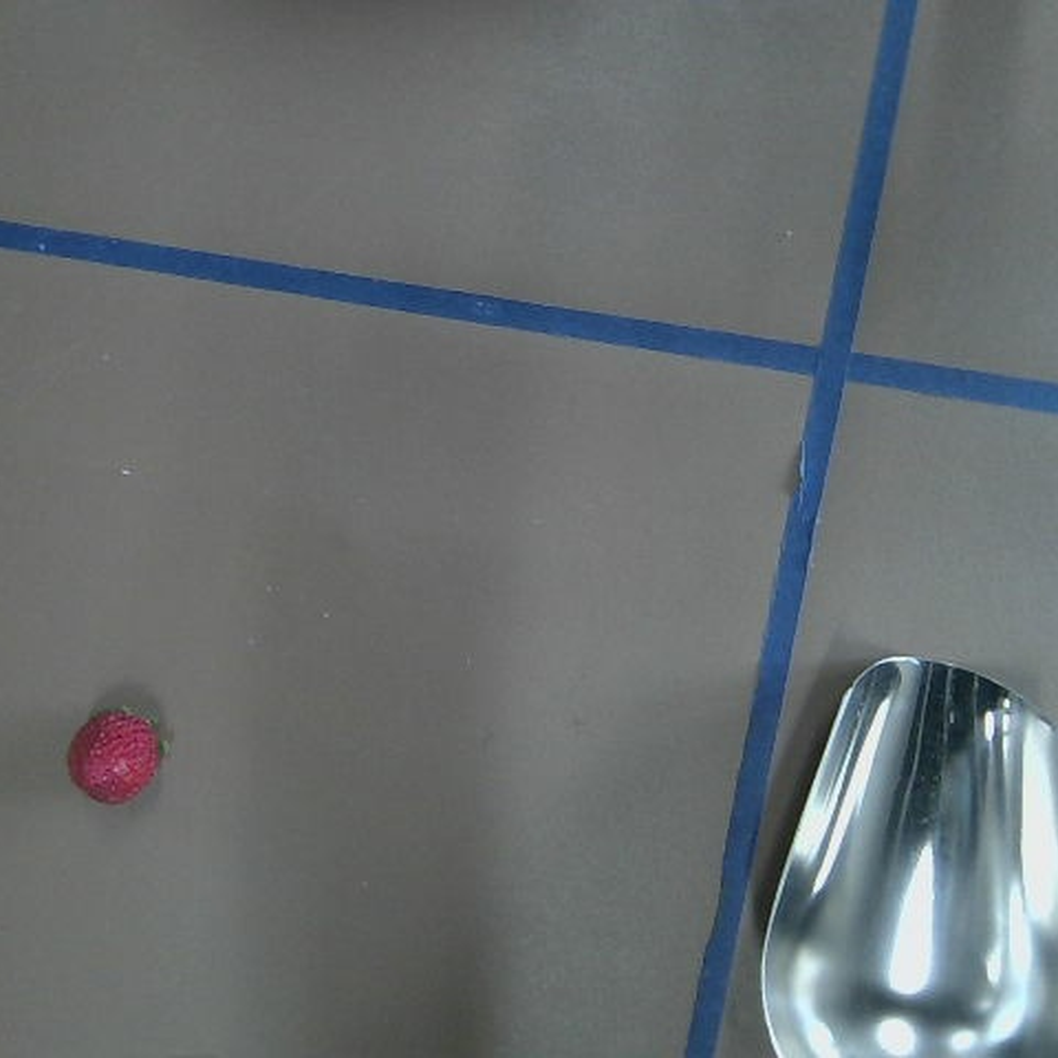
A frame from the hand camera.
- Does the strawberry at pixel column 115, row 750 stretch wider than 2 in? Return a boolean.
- false
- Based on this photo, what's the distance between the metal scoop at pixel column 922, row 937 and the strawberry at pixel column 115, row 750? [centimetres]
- around 27.5 cm
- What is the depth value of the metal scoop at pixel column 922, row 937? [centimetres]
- around 32.8 cm
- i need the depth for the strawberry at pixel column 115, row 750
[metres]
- around 0.354 m
